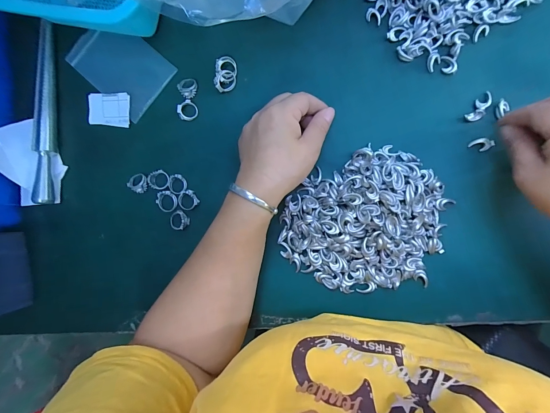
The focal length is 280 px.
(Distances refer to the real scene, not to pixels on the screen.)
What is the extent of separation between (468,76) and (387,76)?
0.078 meters

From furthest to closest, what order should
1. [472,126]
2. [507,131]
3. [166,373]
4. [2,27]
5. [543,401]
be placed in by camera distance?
[2,27] → [472,126] → [507,131] → [166,373] → [543,401]

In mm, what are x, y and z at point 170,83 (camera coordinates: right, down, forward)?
(-118, -140, 318)

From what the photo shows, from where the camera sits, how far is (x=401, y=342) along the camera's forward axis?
8.30 inches

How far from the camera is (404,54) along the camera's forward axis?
28.5 centimetres

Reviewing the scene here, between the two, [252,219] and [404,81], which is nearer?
[252,219]

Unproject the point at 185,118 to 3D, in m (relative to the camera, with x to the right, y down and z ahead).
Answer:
(-0.100, -0.098, 0.315)

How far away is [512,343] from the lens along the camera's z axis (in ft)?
0.991

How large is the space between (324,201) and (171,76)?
222mm

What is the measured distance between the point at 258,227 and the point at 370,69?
202 millimetres

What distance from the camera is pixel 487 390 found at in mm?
168

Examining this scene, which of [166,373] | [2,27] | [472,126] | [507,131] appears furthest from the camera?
[2,27]

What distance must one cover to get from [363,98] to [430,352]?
0.238 m

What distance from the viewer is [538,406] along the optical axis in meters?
0.161

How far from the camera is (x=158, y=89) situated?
32.2cm

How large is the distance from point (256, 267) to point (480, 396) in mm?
188

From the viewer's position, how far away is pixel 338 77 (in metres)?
0.298

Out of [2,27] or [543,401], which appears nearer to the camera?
[543,401]

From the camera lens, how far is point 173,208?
31.9cm

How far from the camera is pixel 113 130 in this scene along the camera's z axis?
32.7 cm

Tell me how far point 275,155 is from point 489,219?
8.94 inches

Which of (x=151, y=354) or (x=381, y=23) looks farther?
(x=381, y=23)

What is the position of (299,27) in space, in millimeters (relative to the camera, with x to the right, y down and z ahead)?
(26, -192, 300)
